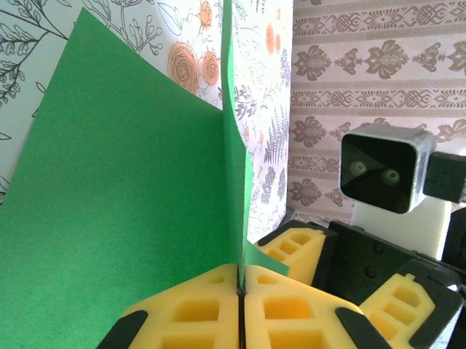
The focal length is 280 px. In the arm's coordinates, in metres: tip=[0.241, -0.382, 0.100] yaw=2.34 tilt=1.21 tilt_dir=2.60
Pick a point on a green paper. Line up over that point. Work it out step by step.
Green paper: pixel (113, 214)
Spot straight below the gripper: (69, 242)
Gap right in the picture ≈ 0.023 m
Gap up in the picture ≈ 0.005 m
Picture right, in the arm's axes = (cos(yaw), sin(yaw)) = (cos(2.34), sin(2.34)) = (-0.696, 0.718)
Picture up, in the arm's axes = (-sin(yaw), cos(yaw)) = (-0.718, -0.696)
Move = gap right × picture right + gap up × picture up = 0.023 × (-0.696, 0.718) + 0.005 × (-0.718, -0.696) = (-0.020, 0.013) m
Target = tip + move = (0.241, -0.382) + (-0.020, 0.013) = (0.221, -0.369) m
Length of the move = √((-0.020)² + 0.013²) = 0.024 m
Already lined up (within 0.02 m)? 0.024 ≥ 0.02, so no
